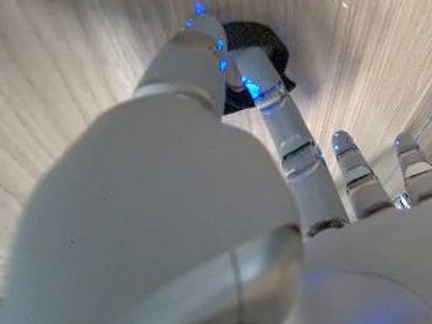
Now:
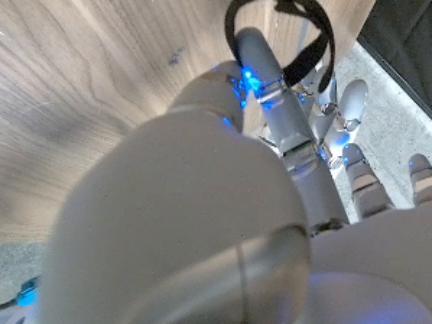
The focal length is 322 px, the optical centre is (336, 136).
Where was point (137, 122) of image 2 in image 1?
hidden
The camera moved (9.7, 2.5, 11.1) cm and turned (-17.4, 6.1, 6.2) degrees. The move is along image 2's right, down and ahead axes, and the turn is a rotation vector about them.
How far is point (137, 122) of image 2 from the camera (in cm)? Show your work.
Match in image 1: hidden, so can't triangulate
Depth by eye ≈ 38.9 cm
